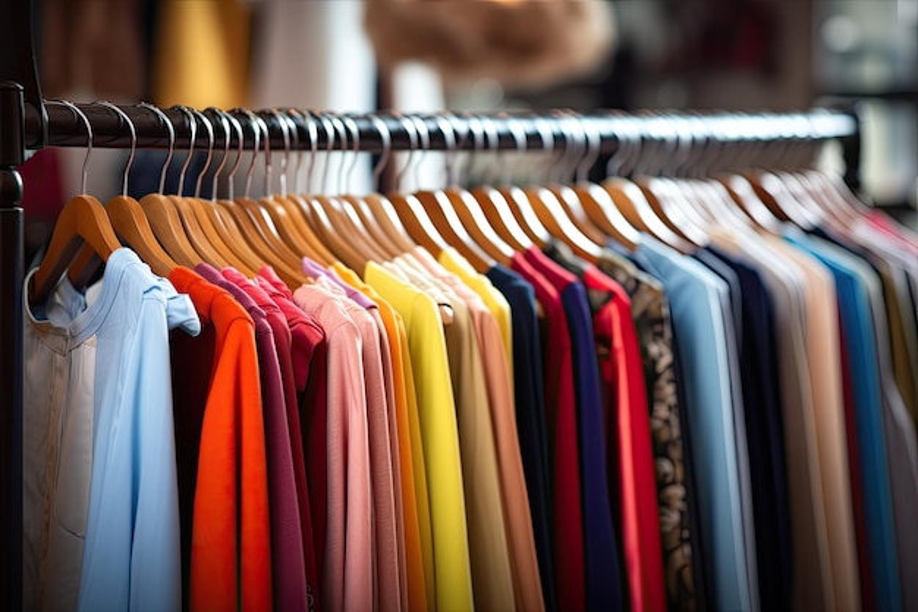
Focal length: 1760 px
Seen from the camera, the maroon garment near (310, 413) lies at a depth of 1.70 meters.
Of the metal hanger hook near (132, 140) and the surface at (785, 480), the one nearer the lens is the metal hanger hook near (132, 140).
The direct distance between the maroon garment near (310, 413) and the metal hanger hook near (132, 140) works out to 0.31 meters.
